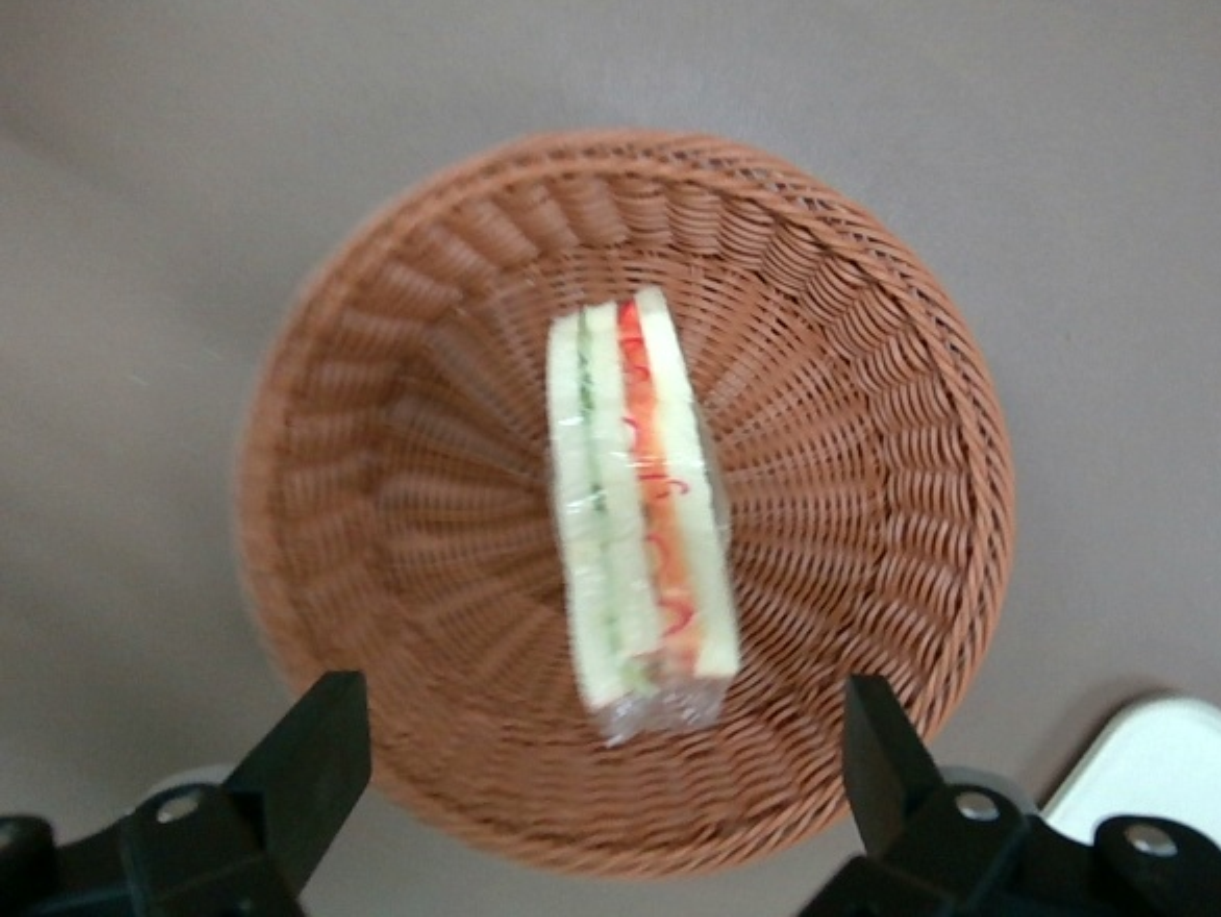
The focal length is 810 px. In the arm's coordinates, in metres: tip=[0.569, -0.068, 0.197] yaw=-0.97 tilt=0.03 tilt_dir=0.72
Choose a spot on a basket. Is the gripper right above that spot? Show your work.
Basket: pixel (396, 519)
Spot straight below the gripper: (631, 563)
Offset right in the picture ≈ -0.106 m
Offset up in the picture ≈ -0.011 m (as if seen from straight overhead; perspective puts the point's pixel above the landing spot)
Picture right, in the arm's axes = (cos(yaw), sin(yaw)) = (cos(-0.97), sin(-0.97)) = (0.565, -0.825)
Picture up, in the arm's axes = (-sin(yaw), cos(yaw)) = (0.825, 0.565)
Move = offset right × picture right + offset up × picture up = -0.106 × (0.565, -0.825) + (-0.011) × (0.825, 0.565) = (-0.069, 0.081) m
Goal = tip + move = (0.569, -0.068) + (-0.069, 0.081) = (0.500, 0.013) m
Length of the move = √((-0.069)² + 0.081²) = 0.106 m
Lined up (within 0.02 m)? 0.106 ≥ 0.02, so no
